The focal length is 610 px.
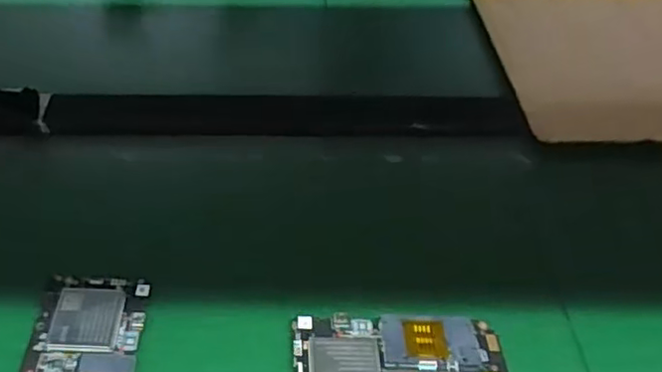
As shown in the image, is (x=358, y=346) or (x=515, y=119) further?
(x=515, y=119)

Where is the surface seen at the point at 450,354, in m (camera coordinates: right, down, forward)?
(0.069, 0.099, 0.375)

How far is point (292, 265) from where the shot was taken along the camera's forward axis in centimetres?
43.9

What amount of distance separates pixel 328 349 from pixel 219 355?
2.56 inches

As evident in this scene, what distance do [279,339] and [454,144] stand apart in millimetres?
227

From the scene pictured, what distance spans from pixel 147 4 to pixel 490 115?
1.279ft

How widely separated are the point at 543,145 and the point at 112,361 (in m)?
0.365

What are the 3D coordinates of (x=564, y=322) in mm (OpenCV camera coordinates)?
(144, 85, 405)

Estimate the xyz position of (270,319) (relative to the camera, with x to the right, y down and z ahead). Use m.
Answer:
(-0.039, 0.084, 0.383)

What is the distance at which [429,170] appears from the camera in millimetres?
491

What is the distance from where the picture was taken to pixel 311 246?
450 mm

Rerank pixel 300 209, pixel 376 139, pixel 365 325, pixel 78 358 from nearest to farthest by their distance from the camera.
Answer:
pixel 78 358 → pixel 365 325 → pixel 300 209 → pixel 376 139

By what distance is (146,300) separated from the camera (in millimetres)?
382

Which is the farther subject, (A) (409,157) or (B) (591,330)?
(A) (409,157)

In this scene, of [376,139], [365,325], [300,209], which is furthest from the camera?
[376,139]

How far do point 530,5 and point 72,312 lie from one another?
1.810 ft

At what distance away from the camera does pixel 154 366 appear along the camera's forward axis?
351 millimetres

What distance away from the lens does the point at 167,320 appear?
14.68 inches

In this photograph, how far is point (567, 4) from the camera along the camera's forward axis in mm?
671

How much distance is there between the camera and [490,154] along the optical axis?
1.636 ft

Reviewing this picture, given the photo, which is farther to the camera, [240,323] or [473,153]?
[473,153]

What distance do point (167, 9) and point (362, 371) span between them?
0.481m

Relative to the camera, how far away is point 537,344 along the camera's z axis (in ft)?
1.280
